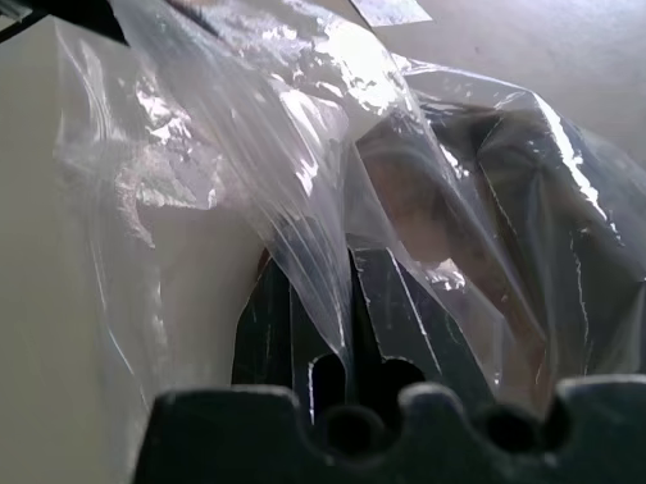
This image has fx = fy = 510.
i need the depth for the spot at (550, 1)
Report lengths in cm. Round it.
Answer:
41cm
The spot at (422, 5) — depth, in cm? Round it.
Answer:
37cm
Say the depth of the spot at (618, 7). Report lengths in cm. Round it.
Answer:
43cm
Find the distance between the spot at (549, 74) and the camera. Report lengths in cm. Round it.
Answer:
35cm
